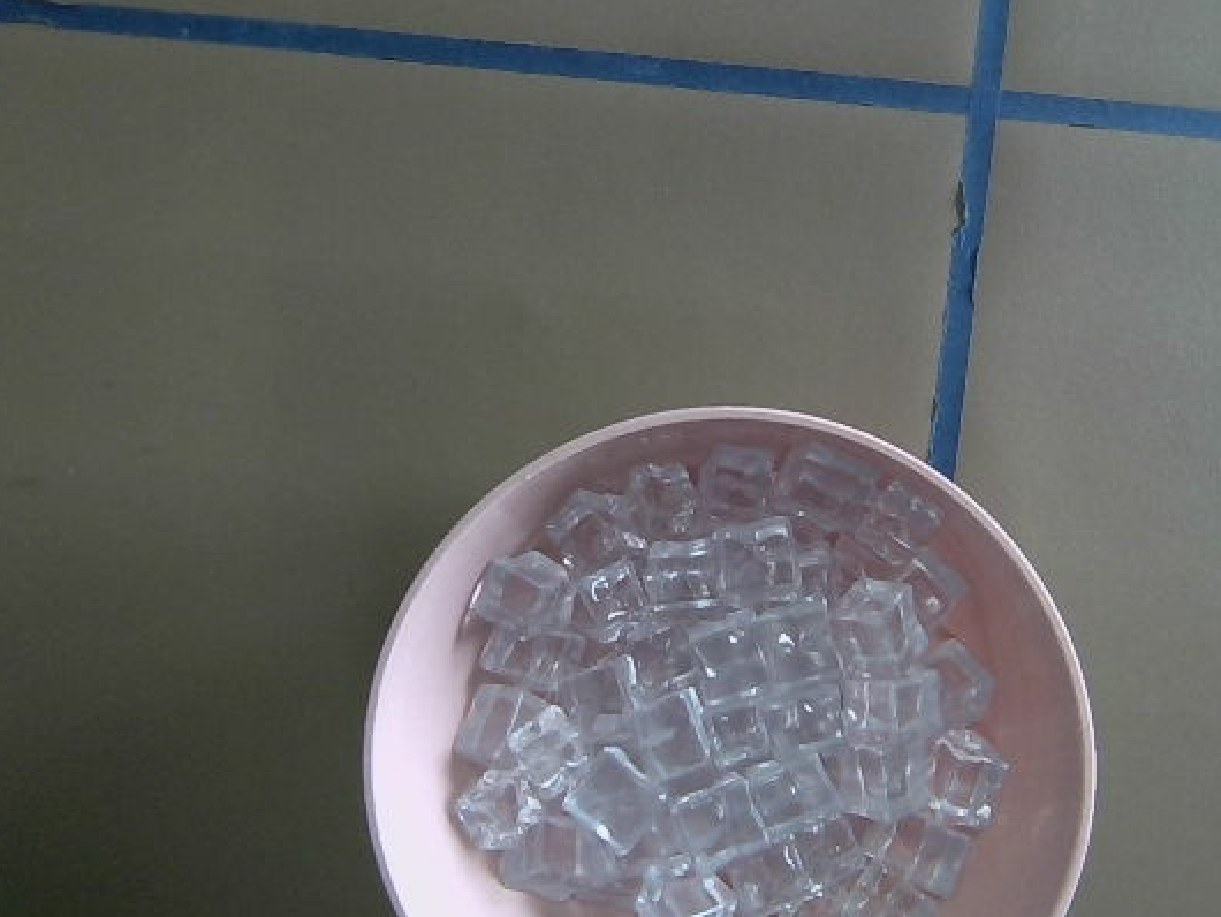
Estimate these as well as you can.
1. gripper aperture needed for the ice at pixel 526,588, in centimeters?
2.9 cm
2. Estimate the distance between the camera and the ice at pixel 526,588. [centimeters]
33.9 cm
